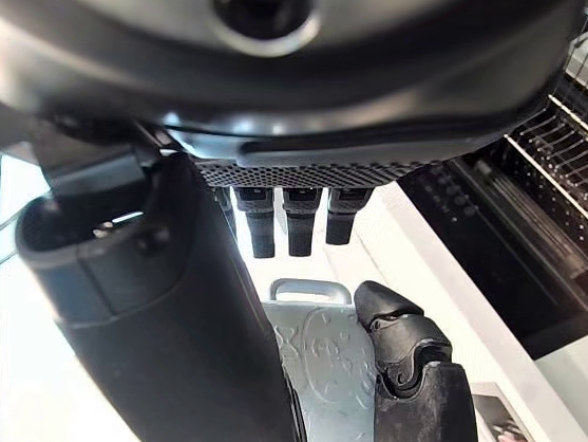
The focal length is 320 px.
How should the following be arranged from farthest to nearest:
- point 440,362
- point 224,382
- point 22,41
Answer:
1. point 440,362
2. point 224,382
3. point 22,41

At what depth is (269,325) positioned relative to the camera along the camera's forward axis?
82 mm

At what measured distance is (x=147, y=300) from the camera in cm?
5.2

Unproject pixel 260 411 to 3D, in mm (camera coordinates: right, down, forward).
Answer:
(-8, 46, 74)

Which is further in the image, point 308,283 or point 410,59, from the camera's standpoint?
point 308,283

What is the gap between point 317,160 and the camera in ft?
0.211

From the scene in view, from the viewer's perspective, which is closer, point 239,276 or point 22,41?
point 22,41

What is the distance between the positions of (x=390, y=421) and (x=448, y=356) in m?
0.028

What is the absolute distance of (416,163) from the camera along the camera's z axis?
73 mm

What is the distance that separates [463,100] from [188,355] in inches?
2.60

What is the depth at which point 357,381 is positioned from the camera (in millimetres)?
106

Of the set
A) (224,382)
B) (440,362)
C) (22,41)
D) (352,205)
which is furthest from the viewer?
(352,205)

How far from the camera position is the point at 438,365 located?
0.095 metres

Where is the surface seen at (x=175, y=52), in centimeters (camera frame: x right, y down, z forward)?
(-1.6, -2.2, 4.3)

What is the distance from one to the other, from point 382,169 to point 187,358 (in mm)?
60

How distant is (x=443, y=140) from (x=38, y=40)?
2.51 inches

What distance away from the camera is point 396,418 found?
0.098 m

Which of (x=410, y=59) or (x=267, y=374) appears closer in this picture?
(x=410, y=59)

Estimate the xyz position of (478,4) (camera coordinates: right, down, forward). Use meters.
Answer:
(0.024, -0.028, 0.044)

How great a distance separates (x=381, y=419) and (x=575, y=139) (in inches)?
27.92

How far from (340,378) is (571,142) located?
2.324 feet

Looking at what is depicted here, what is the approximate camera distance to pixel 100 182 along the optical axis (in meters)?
0.049

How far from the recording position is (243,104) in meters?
0.049
